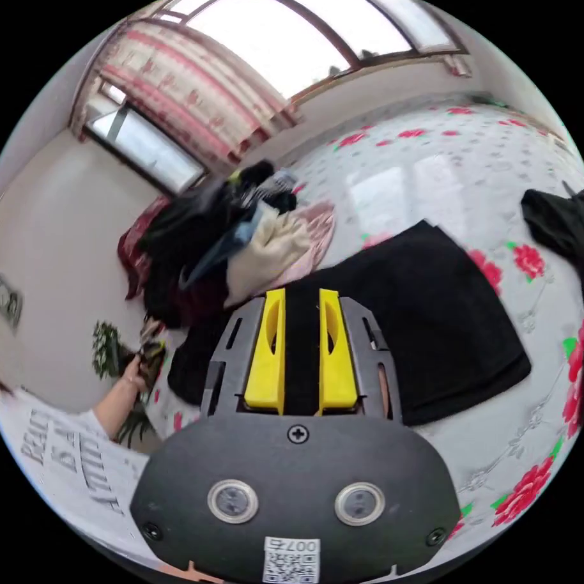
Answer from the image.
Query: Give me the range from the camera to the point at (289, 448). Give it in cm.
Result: roughly 3.9 cm
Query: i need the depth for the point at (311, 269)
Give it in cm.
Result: roughly 42.6 cm
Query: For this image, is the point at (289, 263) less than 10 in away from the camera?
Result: no
